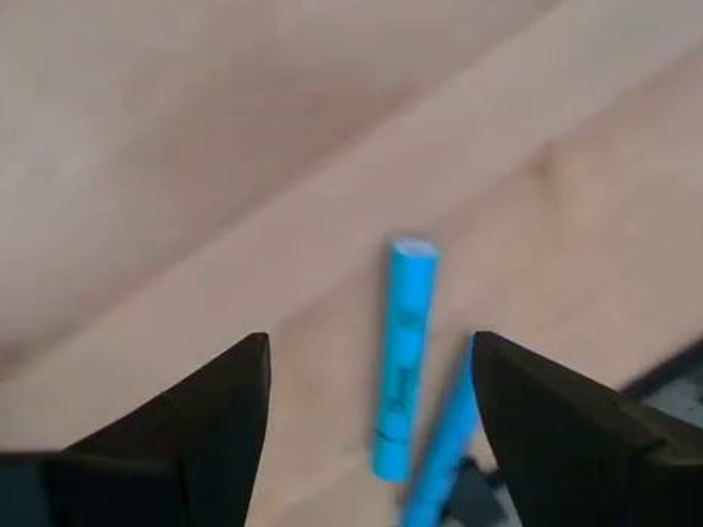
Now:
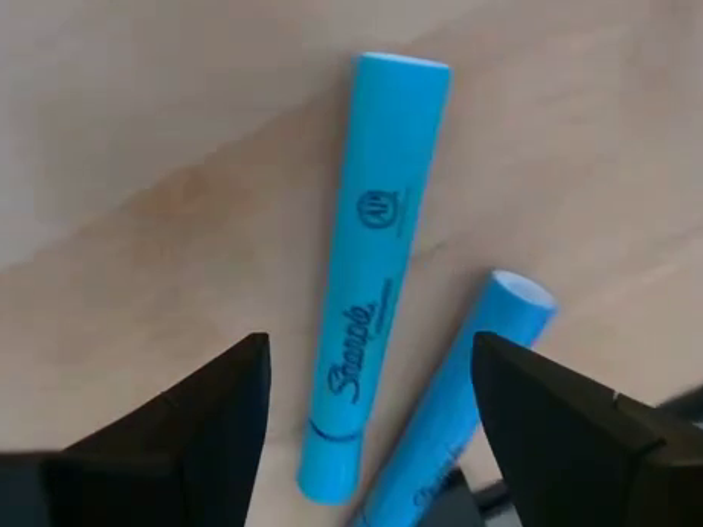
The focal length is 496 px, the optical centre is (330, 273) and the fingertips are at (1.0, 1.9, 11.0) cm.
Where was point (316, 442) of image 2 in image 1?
[383, 443]
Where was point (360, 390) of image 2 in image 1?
[406, 412]
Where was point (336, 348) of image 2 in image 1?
[394, 390]
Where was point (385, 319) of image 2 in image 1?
[416, 373]
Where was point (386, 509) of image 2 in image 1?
[429, 482]
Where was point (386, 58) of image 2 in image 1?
[405, 252]
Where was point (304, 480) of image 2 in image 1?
[378, 467]
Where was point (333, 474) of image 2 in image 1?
[395, 462]
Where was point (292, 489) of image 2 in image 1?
[369, 474]
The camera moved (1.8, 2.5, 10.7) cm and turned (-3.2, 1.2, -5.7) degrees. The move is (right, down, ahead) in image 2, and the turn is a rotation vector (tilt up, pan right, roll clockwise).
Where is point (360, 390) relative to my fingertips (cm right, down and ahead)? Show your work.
Same point in image 1: (406, 412)
Lens distortion: small, but there's too little parallax to triangulate reliably
Estimated depth ≈ 12.8 cm
Right of the camera = (x - centre x) * depth / focal length = (360 - 330) * 12.8 / 496 = 0.8 cm
Down from the camera = (y - centre y) * depth / focal length = (390 - 273) * 12.8 / 496 = 3.0 cm
From the fingertips = (right, down, depth) - fingertips = (0.8, 3.0, 12.8) - (1.0, 1.9, 11.0) = (-0.2, 1.1, 1.8) cm
Between the fingers? maybe
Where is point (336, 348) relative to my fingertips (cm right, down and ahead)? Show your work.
Same point in image 1: (394, 390)
Lens distortion: small, but there's too little parallax to triangulate reliably
Estimated depth ≈ 12.2 cm
Right of the camera = (x - centre x) * depth / focal length = (336 - 330) * 12.2 / 496 = 0.1 cm
Down from the camera = (y - centre y) * depth / focal length = (348 - 273) * 12.2 / 496 = 1.8 cm
From the fingertips = (right, down, depth) - fingertips = (0.1, 1.8, 12.2) - (1.0, 1.9, 11.0) = (-0.9, -0.1, 1.2) cm
Between the fingers? maybe
